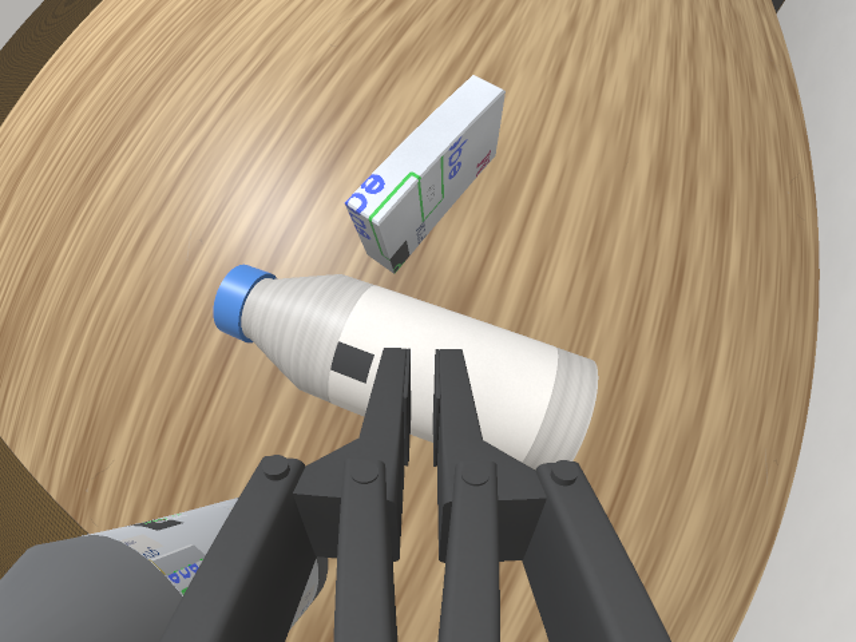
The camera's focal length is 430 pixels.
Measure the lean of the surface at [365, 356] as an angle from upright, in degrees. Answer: 78
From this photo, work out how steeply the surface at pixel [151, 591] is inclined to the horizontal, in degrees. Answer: 90
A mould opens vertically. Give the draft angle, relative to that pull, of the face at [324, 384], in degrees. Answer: 39
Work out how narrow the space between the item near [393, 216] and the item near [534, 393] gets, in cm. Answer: 1.5
